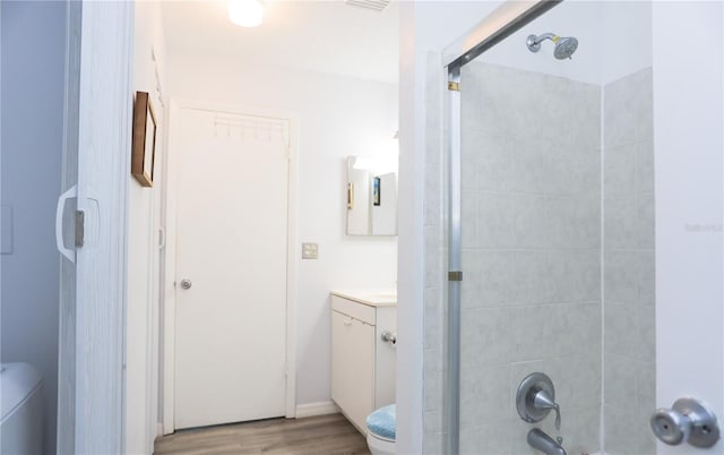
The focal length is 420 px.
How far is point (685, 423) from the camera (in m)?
0.581
